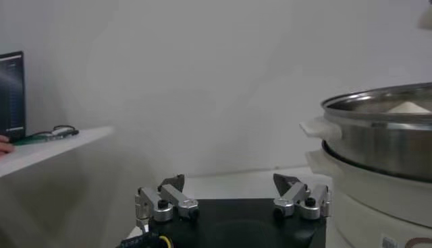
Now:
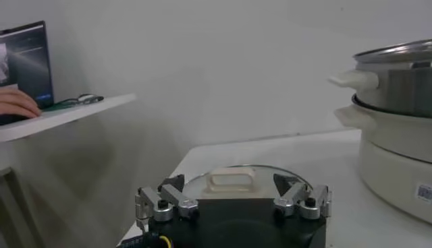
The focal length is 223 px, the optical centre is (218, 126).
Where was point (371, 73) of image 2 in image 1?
[336, 126]
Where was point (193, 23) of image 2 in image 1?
[173, 58]
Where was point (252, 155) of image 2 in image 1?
[230, 191]
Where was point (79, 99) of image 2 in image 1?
[52, 132]
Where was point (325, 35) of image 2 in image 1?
[299, 74]
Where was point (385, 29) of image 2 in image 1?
[353, 70]
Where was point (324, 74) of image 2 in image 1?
[300, 110]
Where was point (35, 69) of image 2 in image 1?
[8, 99]
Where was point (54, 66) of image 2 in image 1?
[30, 95]
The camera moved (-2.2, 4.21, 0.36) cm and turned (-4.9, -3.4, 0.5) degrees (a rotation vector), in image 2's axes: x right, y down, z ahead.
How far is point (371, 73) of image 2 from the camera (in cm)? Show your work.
In image 1: (336, 126)
Lens distortion: small
With the camera's turn undone = (336, 126) rotated by (4.9, 3.4, -0.5) degrees = (354, 105)
Disparity in y = 105 - 73 = 32 px
Pixels from centre = 105 - 126 = -21 px
Depth = (focal length × move down - pixels from centre × move ahead) / disparity = (223 × 4.21 - (-21) × 0.36) / 32 = (938.83 - (-7.56)) / 32 = 946.39 / 32 = 29.6 cm
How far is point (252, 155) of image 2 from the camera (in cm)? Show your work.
In image 1: (230, 191)
Lens distortion: small
With the camera's turn undone = (230, 191) rotated by (4.9, 3.4, -0.5) degrees = (243, 171)
Disparity in y = 171 - 155 = 16 px
Pixels from centre = 171 - 126 = 45 px
Depth = (focal length × move down - pixels from centre × move ahead) / disparity = (223 × 4.21 - 45 × 0.36) / 16 = (938.83 - 16.2) / 16 = 922.63 / 16 = 57.7 cm
